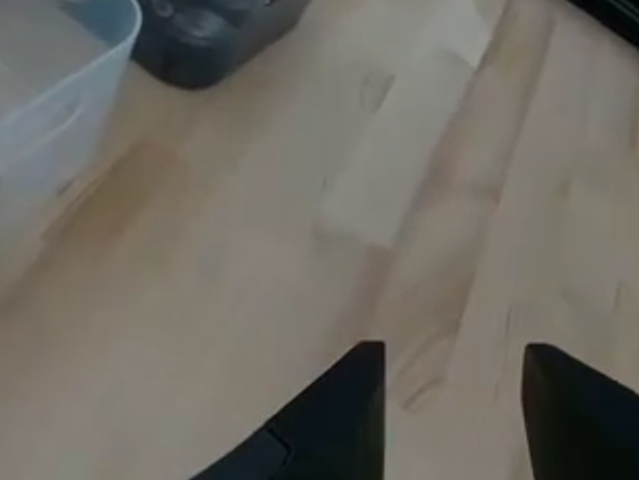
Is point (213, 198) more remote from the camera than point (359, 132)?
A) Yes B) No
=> B
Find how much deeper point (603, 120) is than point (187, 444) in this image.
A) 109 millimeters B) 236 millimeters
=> B
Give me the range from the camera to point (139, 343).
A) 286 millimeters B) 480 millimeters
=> A
